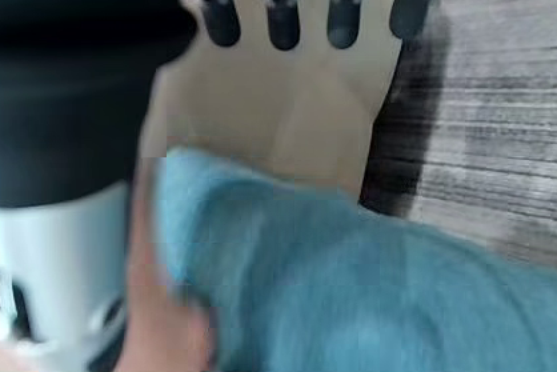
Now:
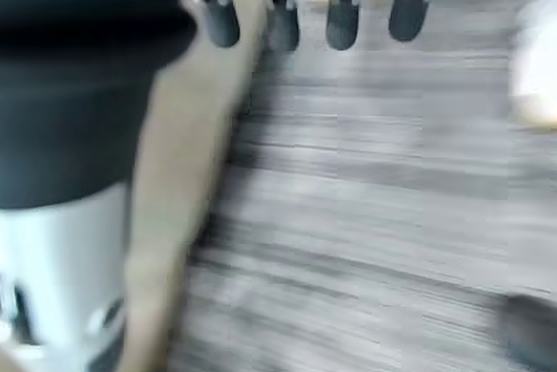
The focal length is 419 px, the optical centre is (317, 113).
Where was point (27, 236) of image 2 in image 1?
on the gripper
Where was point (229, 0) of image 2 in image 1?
on the gripper
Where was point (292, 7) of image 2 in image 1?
on the gripper
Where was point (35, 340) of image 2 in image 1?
on the gripper
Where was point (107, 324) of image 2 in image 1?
on the gripper
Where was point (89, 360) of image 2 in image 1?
on the gripper
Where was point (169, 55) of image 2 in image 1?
on the gripper
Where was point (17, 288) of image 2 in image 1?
on the gripper
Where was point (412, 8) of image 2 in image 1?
on the gripper
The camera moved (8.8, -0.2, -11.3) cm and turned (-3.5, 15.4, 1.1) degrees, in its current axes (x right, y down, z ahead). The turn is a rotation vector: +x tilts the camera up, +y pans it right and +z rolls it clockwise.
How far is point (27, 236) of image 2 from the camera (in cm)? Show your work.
Match in image 1: it moves with the camera, so can't triangulate
Depth by eye ≈ 6.0 cm
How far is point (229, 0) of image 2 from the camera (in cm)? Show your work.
Match in image 1: it moves with the camera, so can't triangulate
Depth by eye ≈ 15.9 cm
